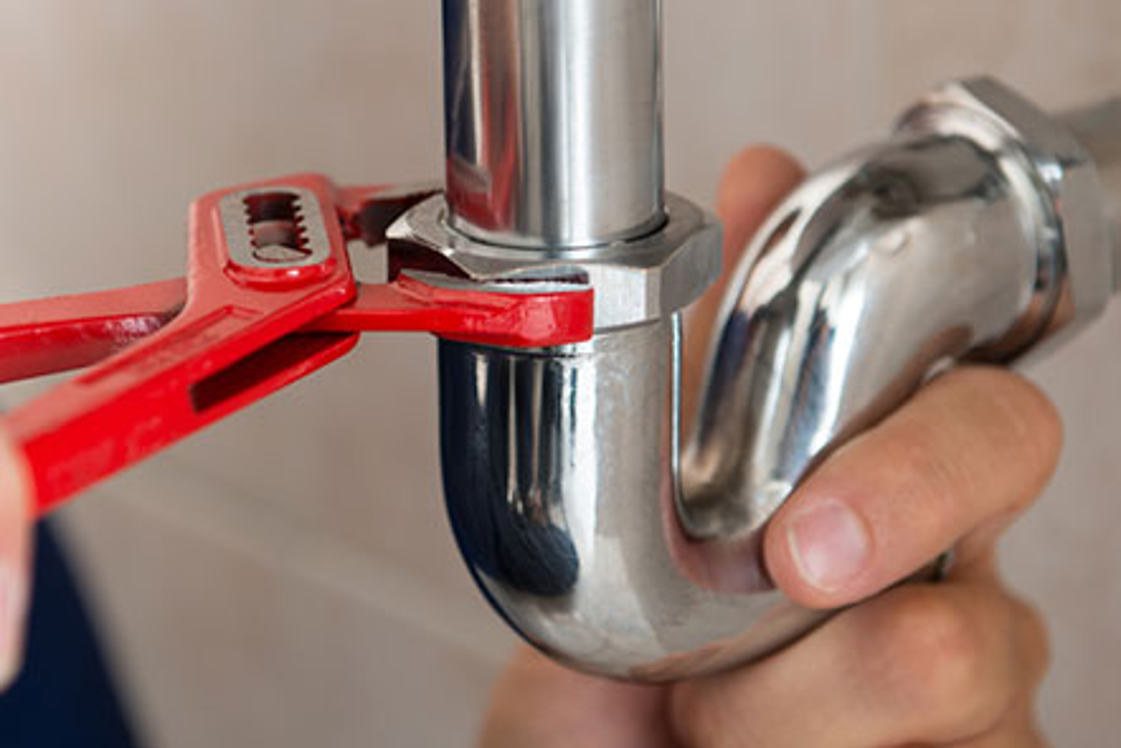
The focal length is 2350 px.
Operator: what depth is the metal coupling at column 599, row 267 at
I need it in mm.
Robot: ~341 mm.
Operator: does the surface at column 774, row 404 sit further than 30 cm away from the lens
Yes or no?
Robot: Yes.
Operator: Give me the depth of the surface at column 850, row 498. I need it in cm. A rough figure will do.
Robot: ~39 cm.
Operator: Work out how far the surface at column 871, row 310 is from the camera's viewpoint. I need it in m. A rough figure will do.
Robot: ~0.40 m.
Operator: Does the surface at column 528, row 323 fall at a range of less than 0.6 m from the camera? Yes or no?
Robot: Yes.
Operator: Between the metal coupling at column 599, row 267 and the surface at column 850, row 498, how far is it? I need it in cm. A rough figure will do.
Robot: ~8 cm.
